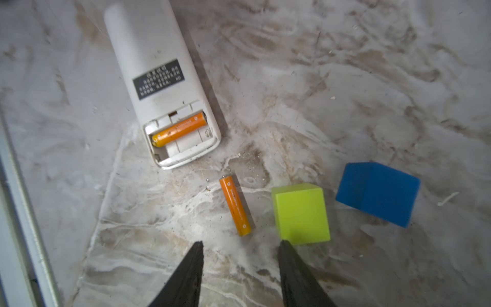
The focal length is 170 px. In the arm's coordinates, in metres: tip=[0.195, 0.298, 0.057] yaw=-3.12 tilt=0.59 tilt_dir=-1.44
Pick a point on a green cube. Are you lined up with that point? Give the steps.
Green cube: pixel (300, 215)
Where the gripper would land: (242, 230)
Offset right in the image ≈ 0.037 m
Offset up in the image ≈ 0.014 m
Image right, in the arm's axes = (cos(yaw), sin(yaw)) = (cos(-3.12), sin(-3.12)) = (-1.000, -0.022)
Image up, in the arm's axes = (-sin(yaw), cos(yaw)) = (0.022, -1.000)
Move = offset right × image right + offset up × image up = 0.037 × (-1.000, -0.022) + 0.014 × (0.022, -1.000) = (-0.037, -0.015) m
Target = tip + move = (0.195, 0.298) + (-0.037, -0.015) = (0.158, 0.283) m
Distance to move = √((-0.037)² + (-0.015)²) = 0.040 m
Lined up (within 0.02 m)? 0.040 ≥ 0.02, so no
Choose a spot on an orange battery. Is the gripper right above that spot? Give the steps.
Orange battery: pixel (227, 184)
Where the gripper would land: (242, 230)
Offset right in the image ≈ -0.011 m
Offset up in the image ≈ 0.031 m
Image right, in the arm's axes = (cos(yaw), sin(yaw)) = (cos(-3.12), sin(-3.12)) = (-1.000, -0.022)
Image up, in the arm's axes = (-sin(yaw), cos(yaw)) = (0.022, -1.000)
Move = offset right × image right + offset up × image up = -0.011 × (-1.000, -0.022) + 0.031 × (0.022, -1.000) = (0.012, -0.031) m
Target = tip + move = (0.195, 0.298) + (0.012, -0.031) = (0.207, 0.267) m
Distance to move = √(0.012² + (-0.031)²) = 0.033 m
Lined up (within 0.02 m)? 0.033 ≥ 0.02, so no
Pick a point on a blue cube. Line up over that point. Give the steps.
Blue cube: pixel (379, 190)
Where the gripper would land: (242, 230)
Offset right in the image ≈ 0.085 m
Offset up in the image ≈ 0.029 m
Image right, in the arm's axes = (cos(yaw), sin(yaw)) = (cos(-3.12), sin(-3.12)) = (-1.000, -0.022)
Image up, in the arm's axes = (-sin(yaw), cos(yaw)) = (0.022, -1.000)
Move = offset right × image right + offset up × image up = 0.085 × (-1.000, -0.022) + 0.029 × (0.022, -1.000) = (-0.084, -0.031) m
Target = tip + move = (0.195, 0.298) + (-0.084, -0.031) = (0.111, 0.267) m
Distance to move = √((-0.084)² + (-0.031)²) = 0.090 m
Lined up before the move (within 0.02 m)? 0.090 ≥ 0.02, so no
